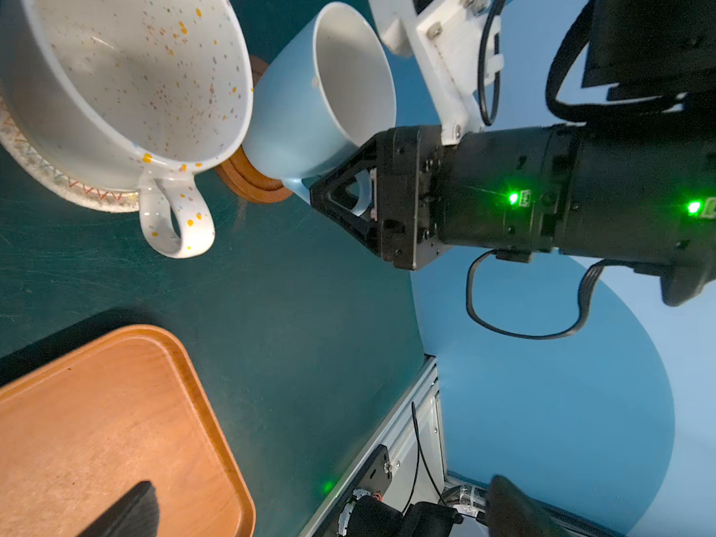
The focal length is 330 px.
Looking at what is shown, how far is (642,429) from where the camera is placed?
49.1 centimetres

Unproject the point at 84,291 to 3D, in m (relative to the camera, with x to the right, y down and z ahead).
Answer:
(-0.166, 0.013, 0.180)

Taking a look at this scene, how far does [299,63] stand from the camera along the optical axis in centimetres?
20.2

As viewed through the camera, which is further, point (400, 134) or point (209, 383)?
point (209, 383)

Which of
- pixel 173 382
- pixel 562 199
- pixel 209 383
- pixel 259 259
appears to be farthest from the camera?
pixel 259 259

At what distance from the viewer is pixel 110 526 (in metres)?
0.063

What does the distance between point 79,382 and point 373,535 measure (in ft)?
1.147

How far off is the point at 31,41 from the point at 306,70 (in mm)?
127

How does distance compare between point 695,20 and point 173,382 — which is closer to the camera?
point 695,20

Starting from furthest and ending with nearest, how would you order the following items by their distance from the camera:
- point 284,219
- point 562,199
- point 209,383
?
point 284,219, point 209,383, point 562,199

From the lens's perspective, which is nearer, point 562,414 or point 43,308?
point 43,308

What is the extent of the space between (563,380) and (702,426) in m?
0.150

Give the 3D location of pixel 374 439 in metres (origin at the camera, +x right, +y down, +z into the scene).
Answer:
(0.022, 0.231, 0.454)

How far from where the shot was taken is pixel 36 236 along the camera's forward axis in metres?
0.163

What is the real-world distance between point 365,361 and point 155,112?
1.119 feet

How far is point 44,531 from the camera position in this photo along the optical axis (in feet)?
0.511

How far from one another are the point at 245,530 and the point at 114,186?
0.919ft

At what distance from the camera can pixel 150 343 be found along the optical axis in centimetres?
20.7

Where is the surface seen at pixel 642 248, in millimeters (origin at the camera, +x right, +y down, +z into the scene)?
(111, -6, 143)

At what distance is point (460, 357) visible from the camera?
590 mm

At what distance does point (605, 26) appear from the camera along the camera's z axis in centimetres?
13.9

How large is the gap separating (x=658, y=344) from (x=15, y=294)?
0.637m

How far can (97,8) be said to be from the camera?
6.55 inches
